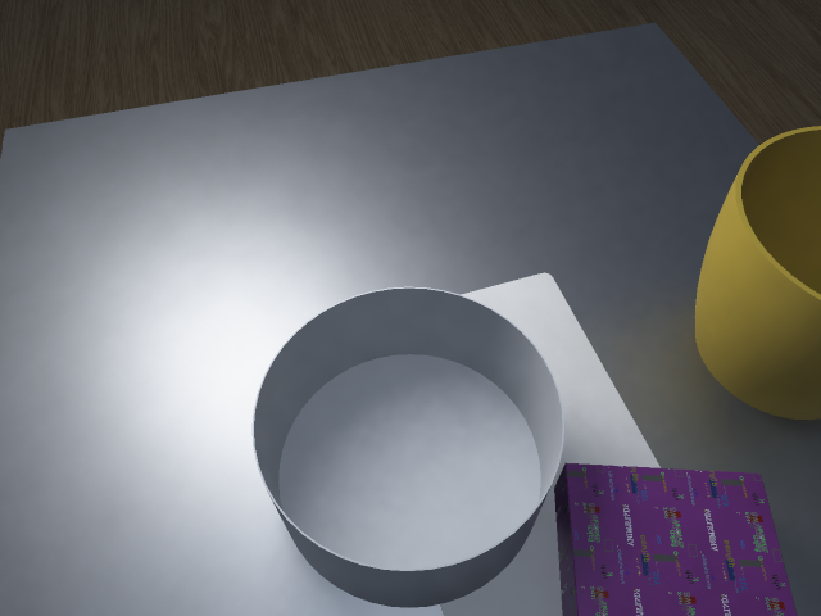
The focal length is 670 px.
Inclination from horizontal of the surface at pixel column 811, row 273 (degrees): 73
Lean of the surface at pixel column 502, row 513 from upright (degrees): 90
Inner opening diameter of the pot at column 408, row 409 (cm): 22.1
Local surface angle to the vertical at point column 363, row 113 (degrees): 90
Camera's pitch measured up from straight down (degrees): 36
